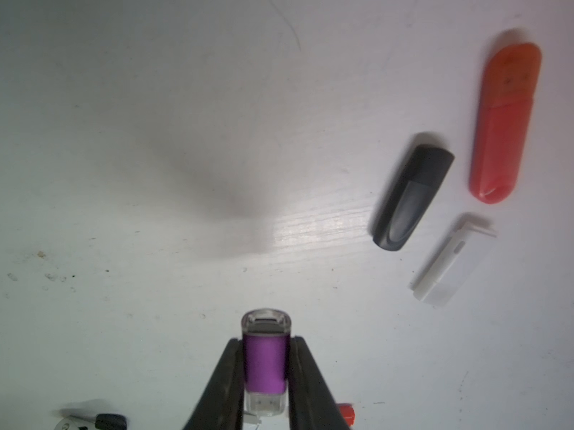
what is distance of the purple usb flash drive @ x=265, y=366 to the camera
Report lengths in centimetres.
8.4
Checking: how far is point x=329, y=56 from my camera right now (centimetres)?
9.7
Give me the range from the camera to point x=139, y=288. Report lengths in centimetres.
14.1
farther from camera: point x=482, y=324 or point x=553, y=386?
point x=553, y=386
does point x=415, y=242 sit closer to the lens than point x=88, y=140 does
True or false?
False.
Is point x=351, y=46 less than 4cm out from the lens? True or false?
False.
